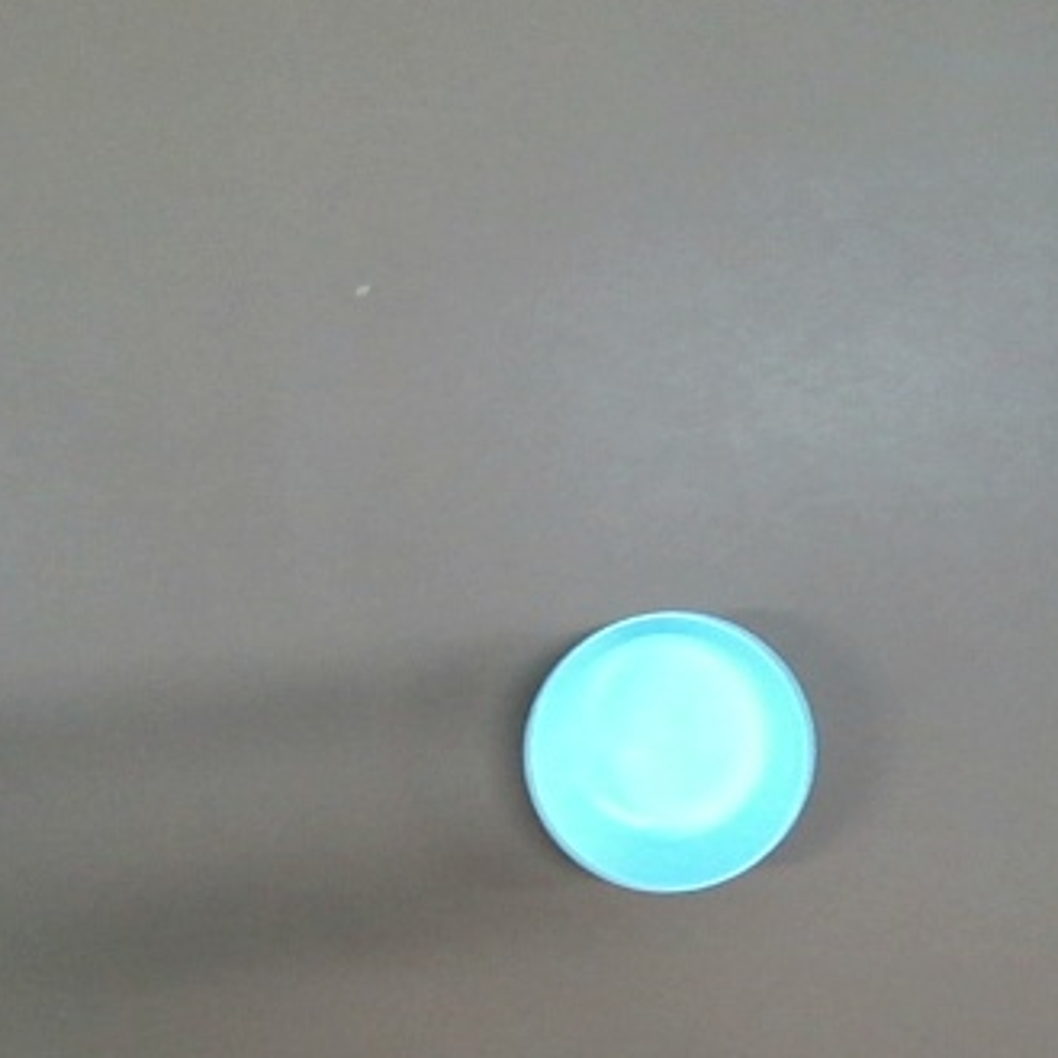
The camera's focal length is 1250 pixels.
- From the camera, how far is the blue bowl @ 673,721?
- about 556 millimeters
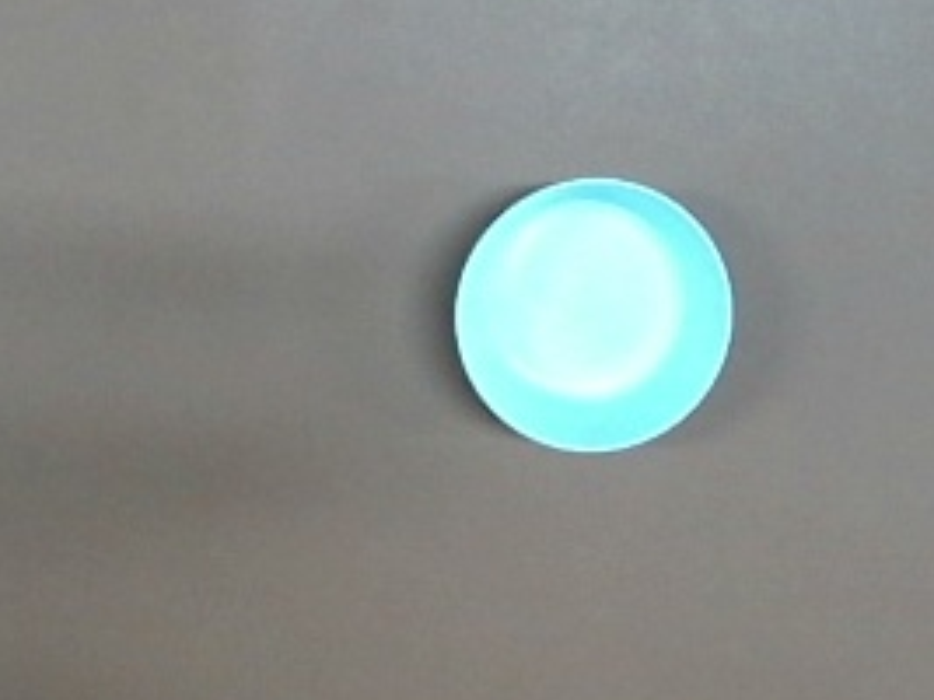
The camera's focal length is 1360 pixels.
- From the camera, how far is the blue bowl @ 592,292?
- about 616 millimeters
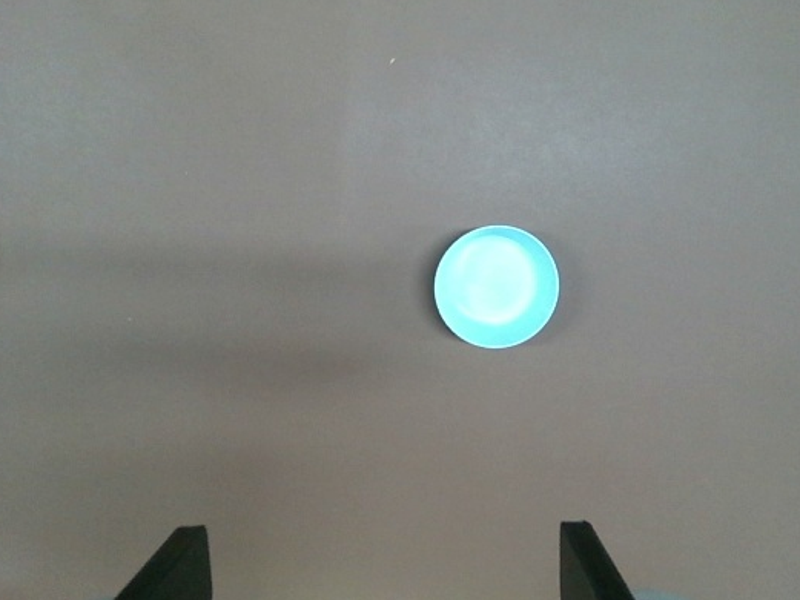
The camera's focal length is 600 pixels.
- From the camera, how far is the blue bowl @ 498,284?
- about 604 millimeters
